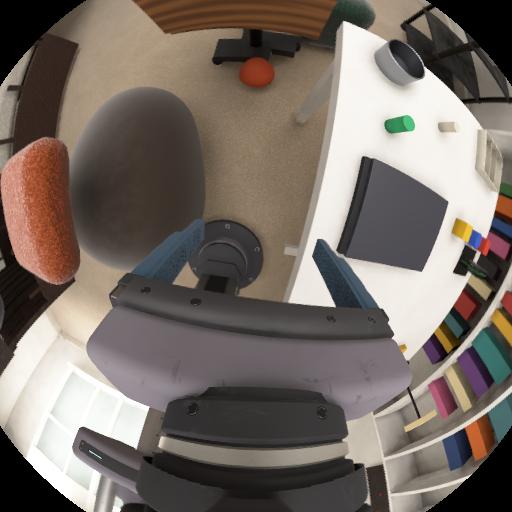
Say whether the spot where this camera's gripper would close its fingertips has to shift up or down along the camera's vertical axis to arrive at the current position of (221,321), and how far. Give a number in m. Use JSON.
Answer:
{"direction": "down", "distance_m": 0.044}

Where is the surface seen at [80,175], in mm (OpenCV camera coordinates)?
(-576, -264, 370)

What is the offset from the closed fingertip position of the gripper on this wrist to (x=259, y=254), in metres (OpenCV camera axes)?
(0.016, 0.011, 0.882)

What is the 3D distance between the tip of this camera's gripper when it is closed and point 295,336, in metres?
0.15

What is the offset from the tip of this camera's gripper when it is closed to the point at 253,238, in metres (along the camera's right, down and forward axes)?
(-0.019, -0.079, 0.837)

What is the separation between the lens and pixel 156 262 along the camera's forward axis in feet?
0.35

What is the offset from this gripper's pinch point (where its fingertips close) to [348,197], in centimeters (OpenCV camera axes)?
(15.4, -8.0, 7.3)

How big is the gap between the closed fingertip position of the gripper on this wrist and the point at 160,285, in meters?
0.14

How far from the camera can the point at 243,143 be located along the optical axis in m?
0.85

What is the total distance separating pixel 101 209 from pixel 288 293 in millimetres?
574

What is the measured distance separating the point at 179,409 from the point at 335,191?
323 mm

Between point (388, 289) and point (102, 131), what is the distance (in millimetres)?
950

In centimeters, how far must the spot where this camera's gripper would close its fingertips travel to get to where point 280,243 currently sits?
90.8

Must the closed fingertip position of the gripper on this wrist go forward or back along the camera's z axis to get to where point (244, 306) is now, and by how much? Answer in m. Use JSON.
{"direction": "back", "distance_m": 0.133}

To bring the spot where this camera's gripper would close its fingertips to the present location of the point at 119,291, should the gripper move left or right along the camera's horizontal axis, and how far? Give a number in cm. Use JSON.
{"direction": "left", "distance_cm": 7.7}

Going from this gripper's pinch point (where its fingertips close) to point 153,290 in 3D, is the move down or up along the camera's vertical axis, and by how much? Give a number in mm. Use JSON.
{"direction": "down", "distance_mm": 35}

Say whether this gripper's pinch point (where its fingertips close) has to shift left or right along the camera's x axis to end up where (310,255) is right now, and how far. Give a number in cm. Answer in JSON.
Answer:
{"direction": "right", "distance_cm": 9.6}

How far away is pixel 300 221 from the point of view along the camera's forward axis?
1.04 meters

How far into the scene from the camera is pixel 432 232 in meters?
0.27

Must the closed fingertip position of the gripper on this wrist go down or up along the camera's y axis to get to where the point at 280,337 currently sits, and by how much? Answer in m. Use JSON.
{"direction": "down", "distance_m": 0.051}
